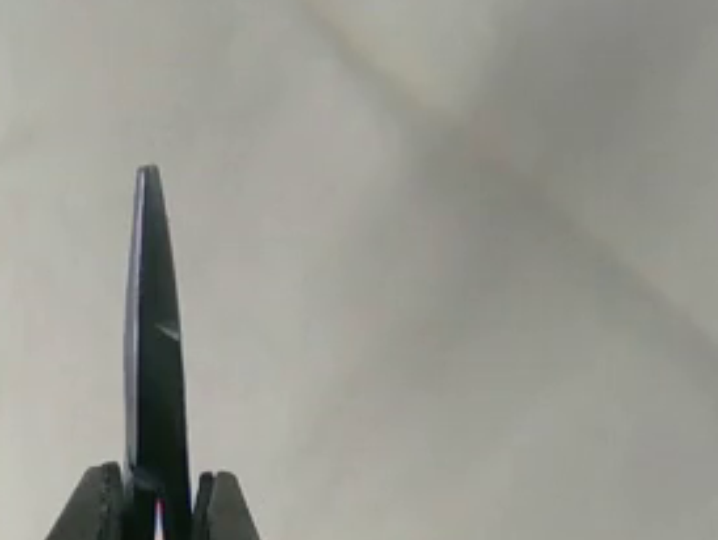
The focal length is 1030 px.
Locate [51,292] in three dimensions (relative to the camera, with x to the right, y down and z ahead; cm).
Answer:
(-9.4, 0.7, 30.8)

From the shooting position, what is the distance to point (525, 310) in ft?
0.98

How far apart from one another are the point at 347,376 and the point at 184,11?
11.3 centimetres

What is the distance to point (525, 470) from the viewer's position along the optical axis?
312mm

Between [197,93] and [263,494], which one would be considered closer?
[197,93]

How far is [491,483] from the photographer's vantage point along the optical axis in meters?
0.31

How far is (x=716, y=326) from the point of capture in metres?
0.30

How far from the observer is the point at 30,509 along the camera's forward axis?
329 millimetres

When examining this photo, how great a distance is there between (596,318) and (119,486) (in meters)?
0.19

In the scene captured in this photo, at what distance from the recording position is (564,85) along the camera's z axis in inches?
11.13

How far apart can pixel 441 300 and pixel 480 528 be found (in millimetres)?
74

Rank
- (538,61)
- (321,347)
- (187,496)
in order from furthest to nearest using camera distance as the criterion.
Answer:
1. (321,347)
2. (538,61)
3. (187,496)

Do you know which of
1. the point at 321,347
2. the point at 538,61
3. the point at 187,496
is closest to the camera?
the point at 187,496

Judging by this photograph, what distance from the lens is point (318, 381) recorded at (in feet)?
1.01

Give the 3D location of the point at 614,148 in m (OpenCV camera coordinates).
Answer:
(0.066, -0.031, 0.286)

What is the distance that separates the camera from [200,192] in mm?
297

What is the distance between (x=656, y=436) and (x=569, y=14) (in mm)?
120

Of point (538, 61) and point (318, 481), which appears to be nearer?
point (538, 61)

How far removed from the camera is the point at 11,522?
0.33m

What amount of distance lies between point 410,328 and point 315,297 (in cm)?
2.9

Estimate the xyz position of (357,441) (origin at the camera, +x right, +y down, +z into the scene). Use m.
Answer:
(-0.001, 0.052, 0.314)

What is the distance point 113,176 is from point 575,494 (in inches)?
6.50

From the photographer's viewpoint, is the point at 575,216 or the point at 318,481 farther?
the point at 318,481
